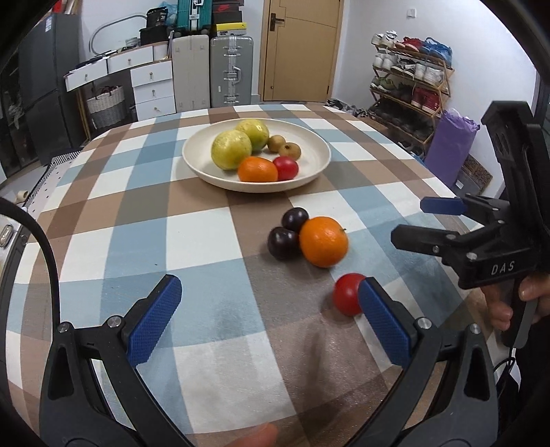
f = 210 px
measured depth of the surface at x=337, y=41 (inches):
77
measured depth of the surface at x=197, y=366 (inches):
5
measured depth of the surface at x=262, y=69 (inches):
82
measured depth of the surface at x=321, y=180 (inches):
12
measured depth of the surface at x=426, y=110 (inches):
46
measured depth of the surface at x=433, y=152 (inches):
49
